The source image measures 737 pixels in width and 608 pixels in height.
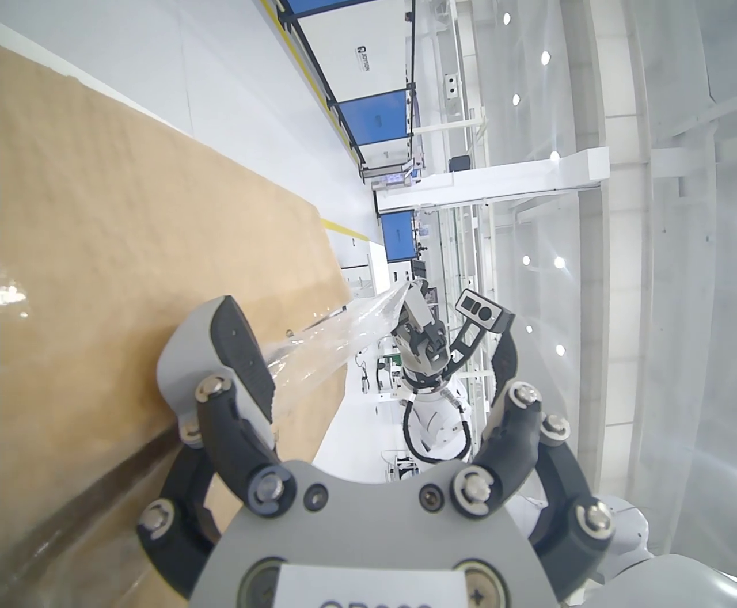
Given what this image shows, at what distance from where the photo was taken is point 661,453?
4030mm

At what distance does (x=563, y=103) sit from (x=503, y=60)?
167.8 centimetres

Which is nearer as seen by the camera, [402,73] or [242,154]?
[242,154]

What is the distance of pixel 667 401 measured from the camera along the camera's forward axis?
3906 millimetres

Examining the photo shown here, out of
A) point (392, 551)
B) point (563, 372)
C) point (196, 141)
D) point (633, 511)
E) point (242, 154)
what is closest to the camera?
point (392, 551)

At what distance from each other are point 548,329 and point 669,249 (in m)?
2.46

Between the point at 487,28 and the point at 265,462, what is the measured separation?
7588mm

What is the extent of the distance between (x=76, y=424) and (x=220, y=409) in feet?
0.13

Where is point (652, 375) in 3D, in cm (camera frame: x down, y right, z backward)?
(117.2, 447.3, -417.8)

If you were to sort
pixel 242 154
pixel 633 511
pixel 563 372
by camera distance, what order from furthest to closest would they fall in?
1. pixel 563 372
2. pixel 242 154
3. pixel 633 511

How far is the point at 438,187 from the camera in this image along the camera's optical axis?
5.38m

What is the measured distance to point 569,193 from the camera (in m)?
4.70

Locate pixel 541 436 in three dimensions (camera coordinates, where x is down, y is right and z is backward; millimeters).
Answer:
(37, 47, -76)

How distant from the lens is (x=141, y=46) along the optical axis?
0.89 meters

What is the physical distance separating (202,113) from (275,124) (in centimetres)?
84.3

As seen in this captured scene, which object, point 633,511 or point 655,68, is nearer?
point 633,511

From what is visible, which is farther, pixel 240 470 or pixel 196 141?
pixel 196 141

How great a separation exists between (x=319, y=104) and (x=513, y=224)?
4844 mm

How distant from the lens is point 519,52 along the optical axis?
16.117 feet

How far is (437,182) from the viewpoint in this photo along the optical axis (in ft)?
17.59

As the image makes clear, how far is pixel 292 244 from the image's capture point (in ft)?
0.74

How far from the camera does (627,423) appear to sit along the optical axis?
14.835 ft

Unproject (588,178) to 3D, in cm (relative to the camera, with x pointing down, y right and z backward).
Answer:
(-189.3, 319.5, -399.4)
